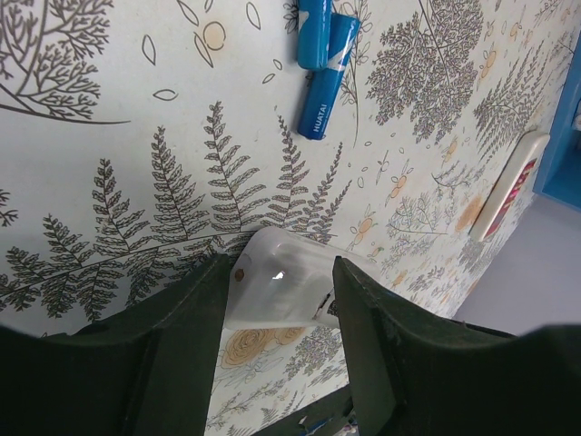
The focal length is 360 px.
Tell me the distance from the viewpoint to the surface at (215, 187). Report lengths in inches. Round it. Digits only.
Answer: 5
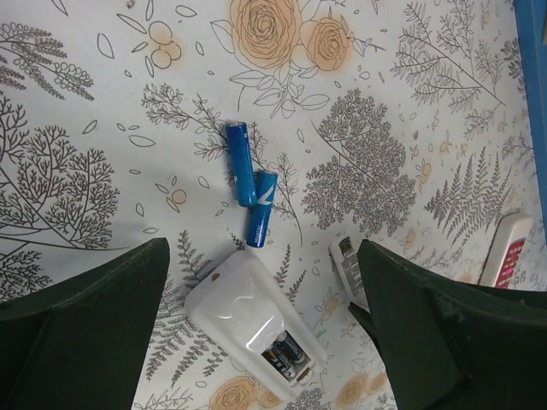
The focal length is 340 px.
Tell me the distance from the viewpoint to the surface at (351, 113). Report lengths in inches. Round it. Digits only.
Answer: 8
